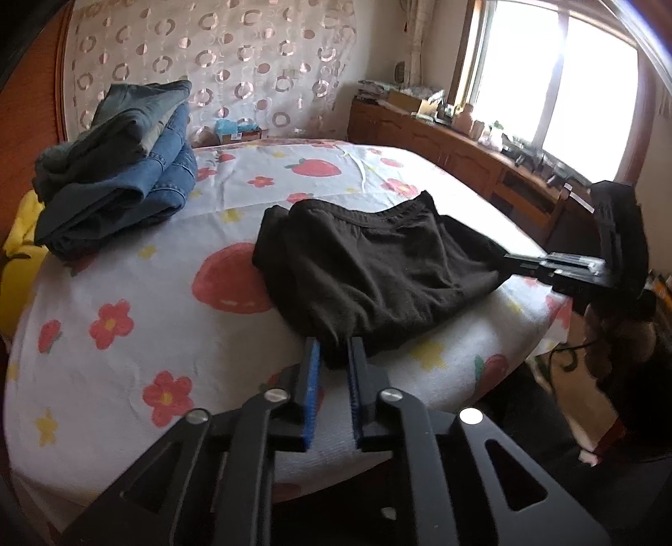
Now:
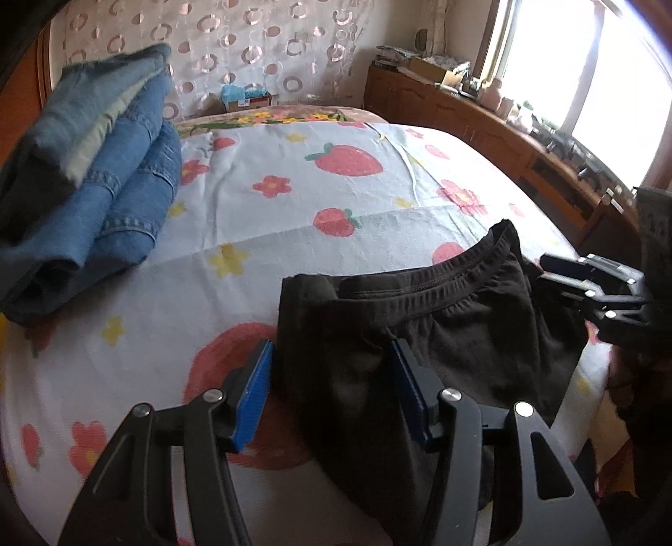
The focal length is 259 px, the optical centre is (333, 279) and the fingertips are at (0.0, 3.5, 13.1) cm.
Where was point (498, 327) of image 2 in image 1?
[411, 245]
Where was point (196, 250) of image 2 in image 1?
[210, 211]
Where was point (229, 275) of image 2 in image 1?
[231, 222]
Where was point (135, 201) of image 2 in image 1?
[174, 177]
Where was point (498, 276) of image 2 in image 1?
[413, 220]
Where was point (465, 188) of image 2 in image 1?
[408, 183]
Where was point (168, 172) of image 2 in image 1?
[191, 169]
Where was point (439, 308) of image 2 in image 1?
[365, 226]
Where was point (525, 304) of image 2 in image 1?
[431, 231]
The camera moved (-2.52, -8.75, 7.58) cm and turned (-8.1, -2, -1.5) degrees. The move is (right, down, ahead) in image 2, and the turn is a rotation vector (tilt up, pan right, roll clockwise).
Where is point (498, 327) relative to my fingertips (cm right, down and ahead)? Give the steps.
In image 1: (411, 245)
Lens distortion: too large to triangulate
Depth by eye ≈ 13.2 cm
Right of the camera ≈ 10.0 cm
Down from the camera ≈ 2.9 cm
From the fingertips = (right, down, depth) − fingertips = (10.0, 2.9, 13.2) − (0.0, 3.5, 13.1) = (10.0, -0.6, 0.1) cm
If I closed now, would that point be between the fingertips? no
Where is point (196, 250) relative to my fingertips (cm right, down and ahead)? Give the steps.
In image 1: (210, 211)
Lens distortion: too large to triangulate
Depth by eye ≈ 15.6 cm
Right of the camera ≈ -9.2 cm
Down from the camera ≈ -1.9 cm
From the fingertips = (right, down, depth) − fingertips = (-9.2, -1.9, 15.6) − (0.0, 3.5, 13.1) = (-9.2, -5.4, 2.5) cm
If I closed now, would that point be between the fingertips? no
